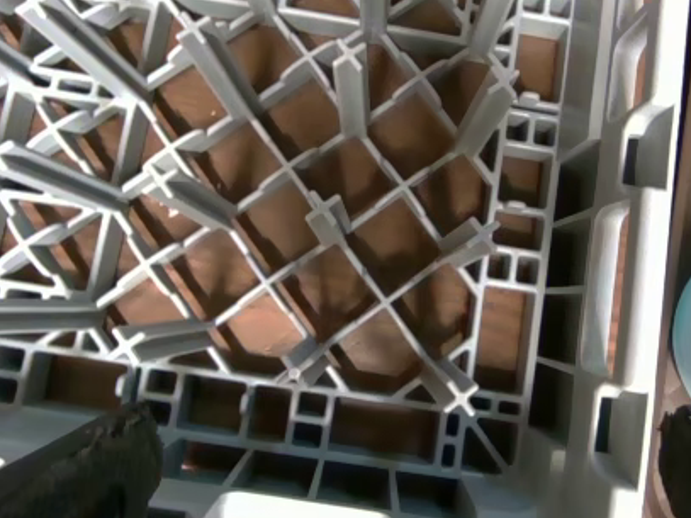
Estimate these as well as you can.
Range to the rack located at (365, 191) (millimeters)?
It's 268 millimeters away.
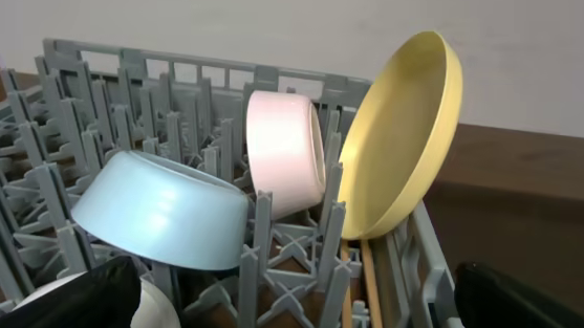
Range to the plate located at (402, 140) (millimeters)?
It's 309 millimeters away.
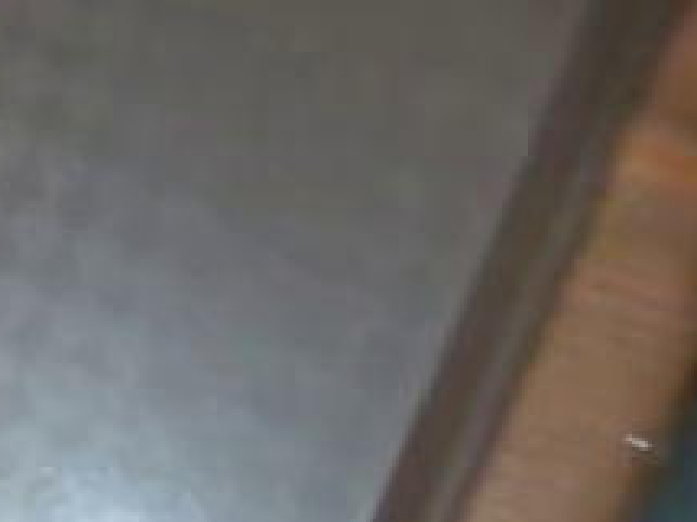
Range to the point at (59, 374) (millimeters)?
It's 253 millimeters away.
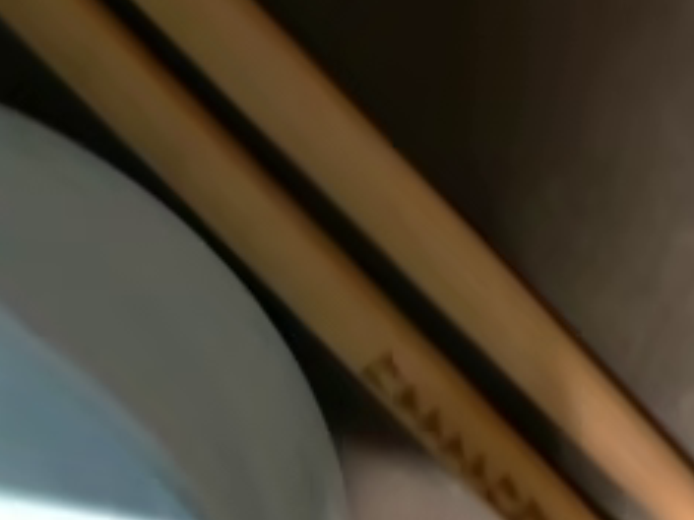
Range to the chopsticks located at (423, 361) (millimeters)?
It's 93 millimeters away.
